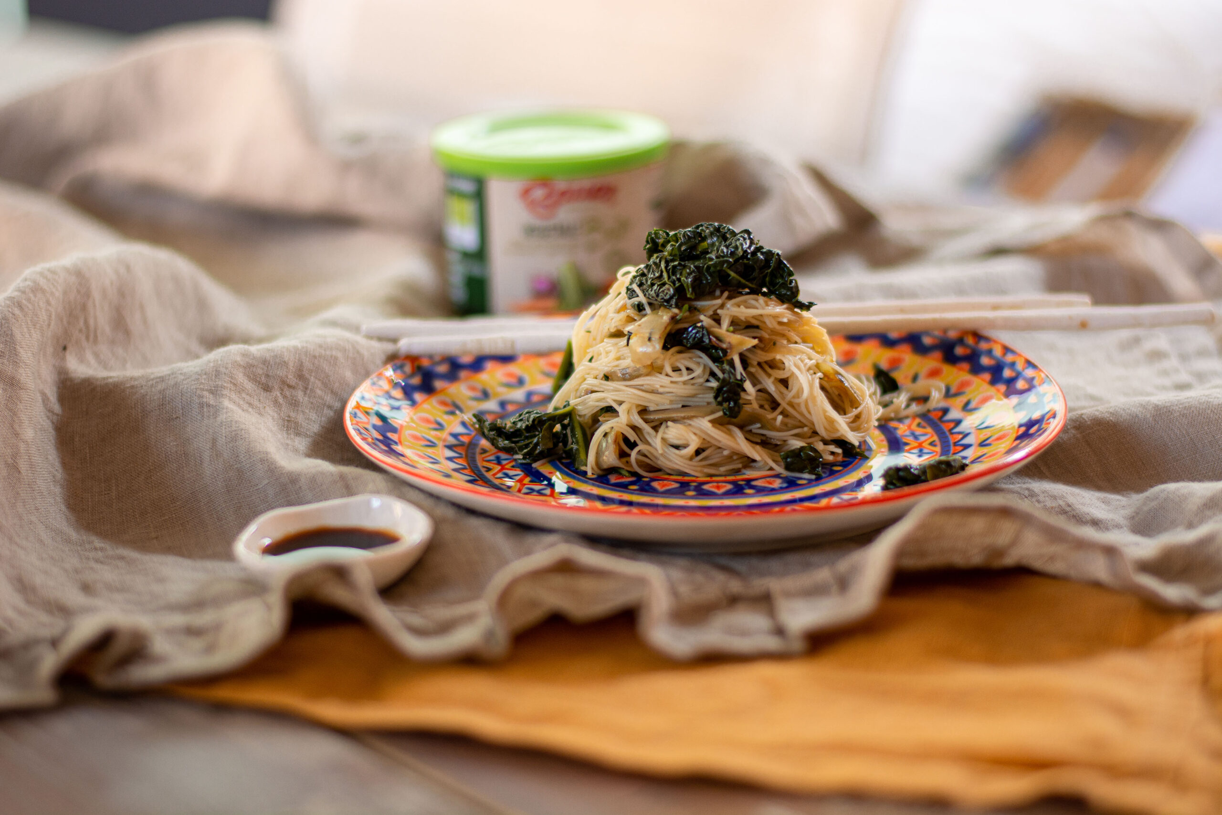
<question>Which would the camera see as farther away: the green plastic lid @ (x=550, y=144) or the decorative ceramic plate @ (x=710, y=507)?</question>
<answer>The green plastic lid</answer>
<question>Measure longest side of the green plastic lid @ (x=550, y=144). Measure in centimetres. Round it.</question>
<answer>9 centimetres</answer>
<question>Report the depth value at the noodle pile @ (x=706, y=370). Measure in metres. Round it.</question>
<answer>0.45 metres</answer>
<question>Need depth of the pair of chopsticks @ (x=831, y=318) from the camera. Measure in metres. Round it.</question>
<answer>0.49 metres</answer>
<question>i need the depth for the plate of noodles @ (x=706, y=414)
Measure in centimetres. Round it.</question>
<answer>45 centimetres</answer>
